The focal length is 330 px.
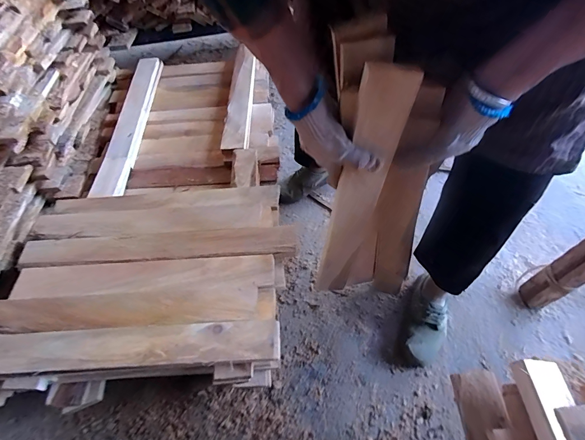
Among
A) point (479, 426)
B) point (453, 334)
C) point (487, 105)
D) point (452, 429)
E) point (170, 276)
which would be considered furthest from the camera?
point (453, 334)

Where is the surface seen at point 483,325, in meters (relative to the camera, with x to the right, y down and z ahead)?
(0.455, 0.252, 0.779)

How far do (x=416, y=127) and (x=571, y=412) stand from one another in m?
0.34

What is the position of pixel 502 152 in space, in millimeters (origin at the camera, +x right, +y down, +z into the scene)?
(287, -91, 445)

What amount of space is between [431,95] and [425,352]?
1.875 ft

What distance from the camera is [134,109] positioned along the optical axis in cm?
99.9

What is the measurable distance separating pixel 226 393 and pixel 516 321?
2.300 ft

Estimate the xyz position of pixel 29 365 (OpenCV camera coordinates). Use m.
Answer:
(-0.433, 0.239, 0.538)

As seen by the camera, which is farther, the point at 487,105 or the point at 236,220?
the point at 236,220

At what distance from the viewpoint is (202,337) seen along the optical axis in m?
0.55

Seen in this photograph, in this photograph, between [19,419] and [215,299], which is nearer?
[215,299]

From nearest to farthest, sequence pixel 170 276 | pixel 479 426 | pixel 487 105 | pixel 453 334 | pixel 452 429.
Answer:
pixel 487 105 → pixel 479 426 → pixel 170 276 → pixel 452 429 → pixel 453 334

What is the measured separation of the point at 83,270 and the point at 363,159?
568 mm

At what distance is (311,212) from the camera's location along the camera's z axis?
995 mm

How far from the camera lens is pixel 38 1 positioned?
87.8cm

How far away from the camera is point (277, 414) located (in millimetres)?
696

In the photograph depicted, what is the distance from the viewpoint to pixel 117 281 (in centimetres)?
61.5

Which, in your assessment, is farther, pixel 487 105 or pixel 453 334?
pixel 453 334

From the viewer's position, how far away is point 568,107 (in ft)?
1.25

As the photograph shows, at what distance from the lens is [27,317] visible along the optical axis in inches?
23.27

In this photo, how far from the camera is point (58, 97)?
919 mm

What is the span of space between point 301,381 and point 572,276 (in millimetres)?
622

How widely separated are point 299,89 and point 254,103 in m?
0.69
